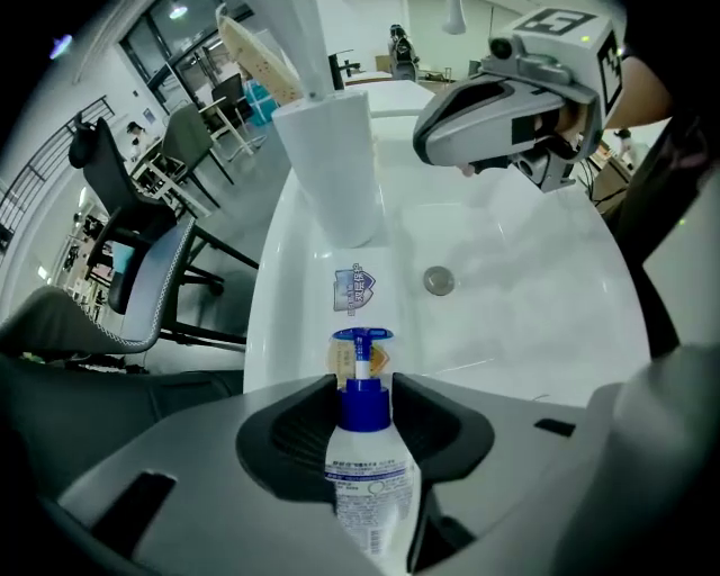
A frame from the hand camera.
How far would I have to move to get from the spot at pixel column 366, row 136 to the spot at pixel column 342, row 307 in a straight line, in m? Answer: 0.121 m
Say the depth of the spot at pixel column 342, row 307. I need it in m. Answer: 0.137 m
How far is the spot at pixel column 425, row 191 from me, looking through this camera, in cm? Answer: 18.0 cm
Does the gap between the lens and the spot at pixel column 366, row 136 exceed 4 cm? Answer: yes
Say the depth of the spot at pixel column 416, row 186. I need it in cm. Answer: 18.2 cm
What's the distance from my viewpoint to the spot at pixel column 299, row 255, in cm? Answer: 14.4 cm
